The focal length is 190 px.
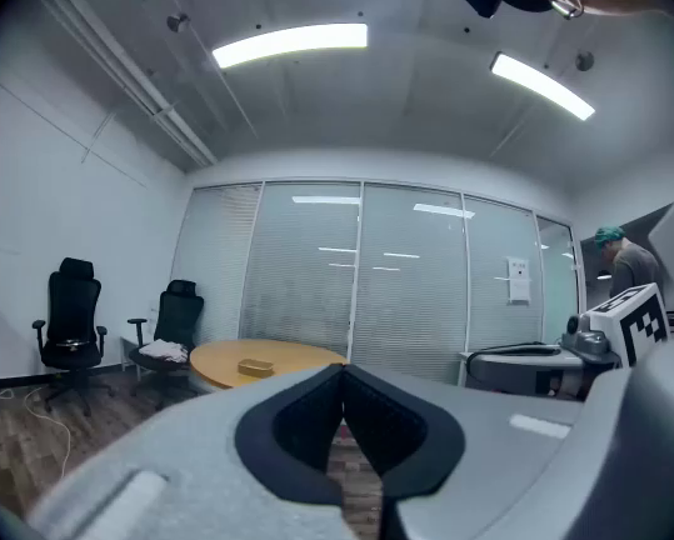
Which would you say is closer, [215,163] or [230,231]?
[230,231]

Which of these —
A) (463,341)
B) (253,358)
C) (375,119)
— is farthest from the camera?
(375,119)

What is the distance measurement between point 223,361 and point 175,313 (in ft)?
4.354

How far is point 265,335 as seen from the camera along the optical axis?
5.542 ft

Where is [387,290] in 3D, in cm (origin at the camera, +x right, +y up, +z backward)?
(45.4, -18.7, -166.9)

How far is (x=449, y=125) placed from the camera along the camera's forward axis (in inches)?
75.99

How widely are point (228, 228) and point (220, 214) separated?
239 millimetres

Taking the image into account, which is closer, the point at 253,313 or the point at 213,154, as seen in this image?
the point at 253,313

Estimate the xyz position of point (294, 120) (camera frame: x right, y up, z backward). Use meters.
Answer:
(-0.583, 2.035, -2.157)

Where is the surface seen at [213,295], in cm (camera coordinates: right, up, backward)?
(-132.7, -27.1, -181.2)

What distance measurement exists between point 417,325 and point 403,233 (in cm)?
88.4

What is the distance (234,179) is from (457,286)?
2776 millimetres

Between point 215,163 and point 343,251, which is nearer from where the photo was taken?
point 343,251

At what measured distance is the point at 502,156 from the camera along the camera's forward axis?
1.803 meters

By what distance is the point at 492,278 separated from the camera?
1.591 m

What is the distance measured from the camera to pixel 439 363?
1500mm

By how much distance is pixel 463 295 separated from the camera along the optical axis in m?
1.593

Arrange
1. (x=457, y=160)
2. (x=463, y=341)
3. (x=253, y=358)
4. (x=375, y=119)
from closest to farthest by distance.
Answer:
(x=253, y=358)
(x=463, y=341)
(x=457, y=160)
(x=375, y=119)

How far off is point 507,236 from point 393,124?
1922 millimetres

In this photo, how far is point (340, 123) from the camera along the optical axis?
207.6cm

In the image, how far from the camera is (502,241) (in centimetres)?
164.4

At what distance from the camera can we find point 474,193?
175.4 centimetres

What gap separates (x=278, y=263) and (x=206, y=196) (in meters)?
1.407
